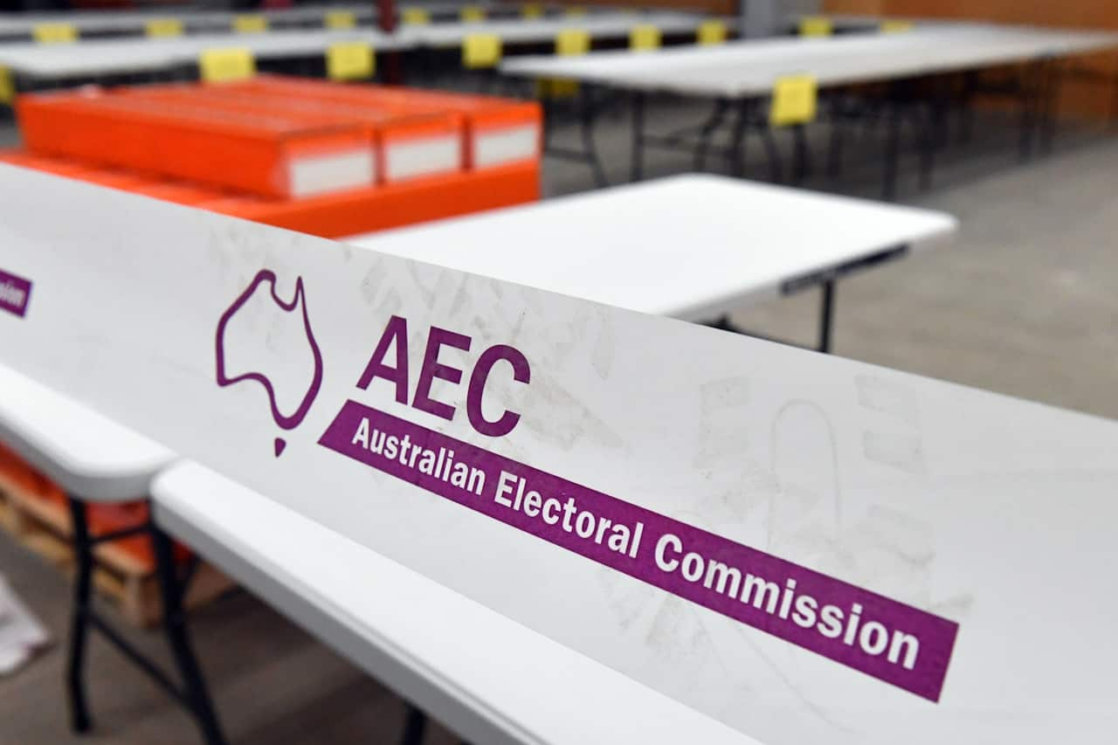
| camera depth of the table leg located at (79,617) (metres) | 4.12 |
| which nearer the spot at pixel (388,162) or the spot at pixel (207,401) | spot at pixel (207,401) |
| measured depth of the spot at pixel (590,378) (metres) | 2.74 |
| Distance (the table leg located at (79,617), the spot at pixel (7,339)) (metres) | 0.94 |
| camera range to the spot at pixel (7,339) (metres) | 3.56 |
